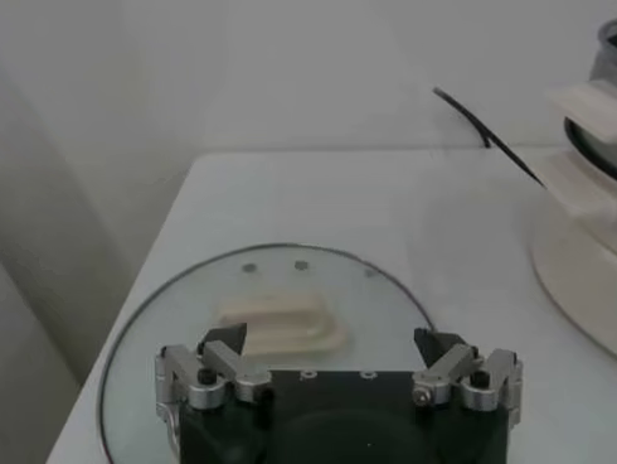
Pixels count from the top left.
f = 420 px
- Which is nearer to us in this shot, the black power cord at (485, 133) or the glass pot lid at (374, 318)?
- The glass pot lid.
